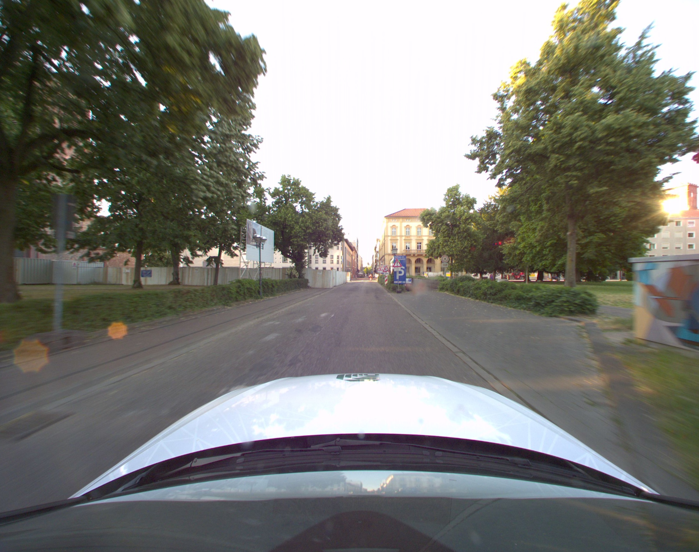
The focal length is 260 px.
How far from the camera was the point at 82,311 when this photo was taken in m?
6.10

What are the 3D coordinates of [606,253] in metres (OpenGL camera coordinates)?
(17.18, 1.39, -17.86)

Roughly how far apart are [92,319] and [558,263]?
27.0 m

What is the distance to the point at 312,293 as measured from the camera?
21075 millimetres

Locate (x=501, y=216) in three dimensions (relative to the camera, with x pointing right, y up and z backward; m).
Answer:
(8.78, 3.41, -15.66)

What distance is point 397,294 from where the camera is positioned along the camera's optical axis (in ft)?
67.8

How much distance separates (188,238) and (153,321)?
1304 cm

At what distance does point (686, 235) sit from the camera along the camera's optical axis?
6978 centimetres

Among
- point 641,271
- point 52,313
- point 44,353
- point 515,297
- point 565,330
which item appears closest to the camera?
point 44,353

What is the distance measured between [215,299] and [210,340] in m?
5.44

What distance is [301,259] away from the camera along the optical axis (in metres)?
27.9

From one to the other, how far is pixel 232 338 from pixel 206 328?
1114mm

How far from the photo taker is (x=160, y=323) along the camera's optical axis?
7798 mm

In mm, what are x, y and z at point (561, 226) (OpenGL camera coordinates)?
(13688, 3177, -17321)

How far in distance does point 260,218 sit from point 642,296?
2419cm

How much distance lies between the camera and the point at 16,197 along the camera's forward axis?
25.8 ft

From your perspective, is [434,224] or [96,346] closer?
[96,346]

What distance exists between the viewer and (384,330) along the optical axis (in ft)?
24.1

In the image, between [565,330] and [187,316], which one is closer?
[565,330]

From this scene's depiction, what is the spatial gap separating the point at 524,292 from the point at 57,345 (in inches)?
574

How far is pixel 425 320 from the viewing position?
9.05 m

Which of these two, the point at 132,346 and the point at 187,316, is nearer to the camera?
the point at 132,346

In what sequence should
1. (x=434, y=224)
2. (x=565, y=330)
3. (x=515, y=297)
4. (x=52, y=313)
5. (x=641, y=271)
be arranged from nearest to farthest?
1. (x=641, y=271)
2. (x=52, y=313)
3. (x=565, y=330)
4. (x=515, y=297)
5. (x=434, y=224)
